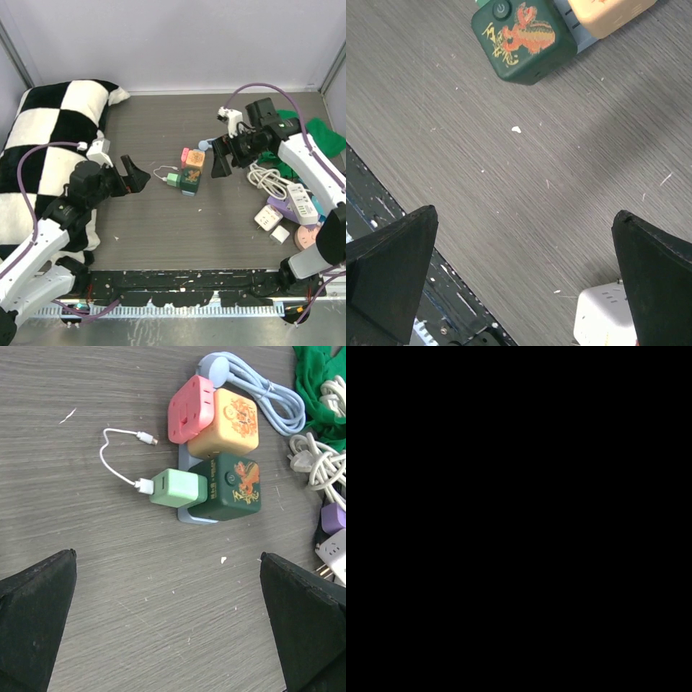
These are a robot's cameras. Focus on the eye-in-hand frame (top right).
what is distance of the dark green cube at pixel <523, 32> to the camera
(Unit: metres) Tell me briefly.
The dark green cube at pixel <523, 32> sits about 0.216 meters away.
